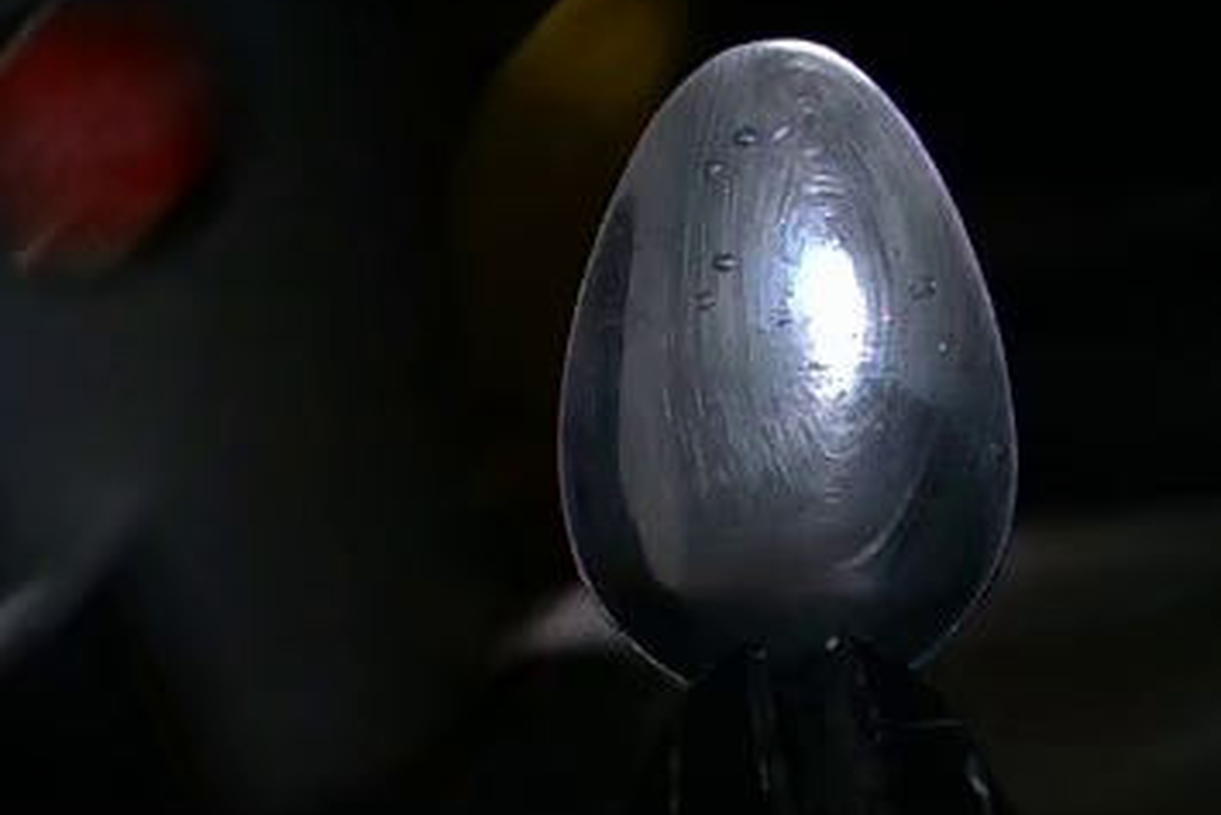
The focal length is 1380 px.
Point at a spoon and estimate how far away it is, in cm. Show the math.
Position in the image: (789, 373)
Opposite edges: (565, 373), (997, 340)
Apparent size = sqrt((997 - 565)^2 + (373 - 340)^2) = 433 px
Real size ≈ 4.1 cm
Depth = focal length * real size / apparent size = 1380 * 4.1 / 433 = 13.1 cm
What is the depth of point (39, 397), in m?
0.263
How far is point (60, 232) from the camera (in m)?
0.243
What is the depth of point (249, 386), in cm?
26.7
